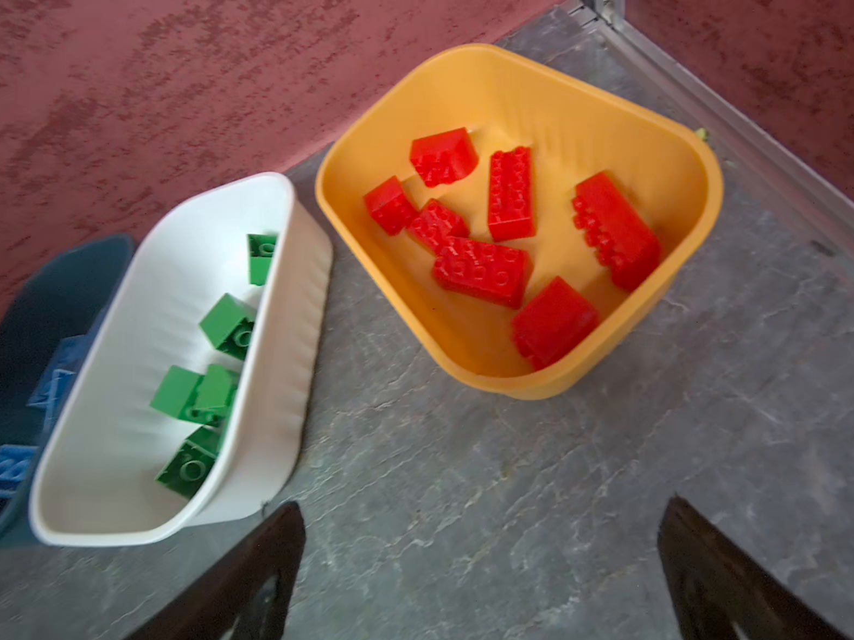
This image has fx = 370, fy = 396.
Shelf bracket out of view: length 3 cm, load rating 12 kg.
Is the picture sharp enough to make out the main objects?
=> Yes, the main objects are easy to make out, though the image is a little soft in places.
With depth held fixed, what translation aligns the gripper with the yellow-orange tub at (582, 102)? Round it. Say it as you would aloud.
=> right: seven centimetres and up: ten centimetres
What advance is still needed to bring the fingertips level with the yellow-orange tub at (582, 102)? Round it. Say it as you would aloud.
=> nineteen centimetres
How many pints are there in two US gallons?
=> There are 16 US pints in two US gallons.
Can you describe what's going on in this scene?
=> Three open containers sit on a grey, stone-patterned surface beside reddish walls, each holding toy bricks of one colour. The yellow-orange one has red bricks, the white one has green bricks, and the dark blue one at the left edge has blue bricks. Two dark gripper fingers show at the bottom of the view.
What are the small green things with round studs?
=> They are green plastic toy building bricks.
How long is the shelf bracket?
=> The shelf bracket is 3 cm long.
